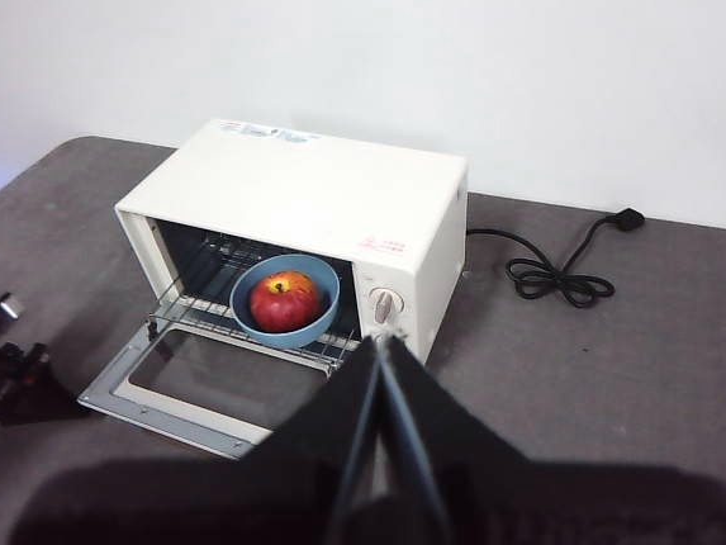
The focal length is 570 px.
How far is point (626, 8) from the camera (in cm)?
70.1
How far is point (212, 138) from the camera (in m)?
0.74
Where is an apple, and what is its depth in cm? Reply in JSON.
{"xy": [284, 301], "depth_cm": 60.5}
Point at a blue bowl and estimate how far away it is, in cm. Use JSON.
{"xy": [317, 269], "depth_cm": 63.2}
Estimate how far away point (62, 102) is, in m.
1.11
